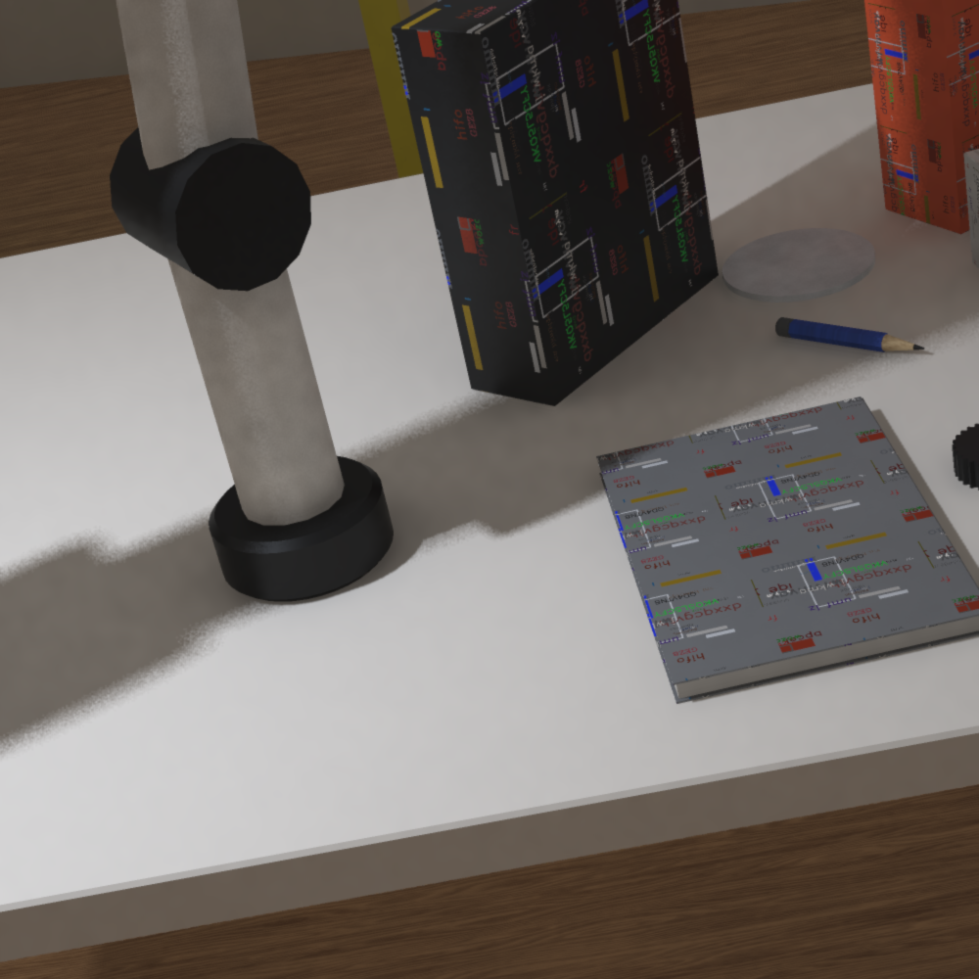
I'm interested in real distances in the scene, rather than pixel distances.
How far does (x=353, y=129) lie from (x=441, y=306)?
2.46 m

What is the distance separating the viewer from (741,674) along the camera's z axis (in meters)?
0.86

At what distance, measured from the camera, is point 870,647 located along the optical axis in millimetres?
862

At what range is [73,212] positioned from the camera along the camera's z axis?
3548 mm

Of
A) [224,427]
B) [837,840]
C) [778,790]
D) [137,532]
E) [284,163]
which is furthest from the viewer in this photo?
[837,840]

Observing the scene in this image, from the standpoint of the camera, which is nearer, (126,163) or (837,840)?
(126,163)

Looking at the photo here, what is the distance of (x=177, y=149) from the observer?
890mm

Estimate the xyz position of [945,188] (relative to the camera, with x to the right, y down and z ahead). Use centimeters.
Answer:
(26.6, -17.6, 118.8)

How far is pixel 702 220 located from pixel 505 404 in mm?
171

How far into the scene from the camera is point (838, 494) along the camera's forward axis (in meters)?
0.96

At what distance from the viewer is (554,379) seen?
1.10 m

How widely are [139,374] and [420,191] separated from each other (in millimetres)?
274

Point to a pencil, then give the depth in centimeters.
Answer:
(841,336), 109.9 centimeters

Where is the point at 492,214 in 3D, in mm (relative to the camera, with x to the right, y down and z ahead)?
(2, -143, 1062)

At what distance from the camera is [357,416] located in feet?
3.75

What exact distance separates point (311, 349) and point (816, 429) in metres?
0.35

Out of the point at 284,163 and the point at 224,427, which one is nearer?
the point at 284,163

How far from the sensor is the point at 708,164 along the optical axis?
135.7 centimetres
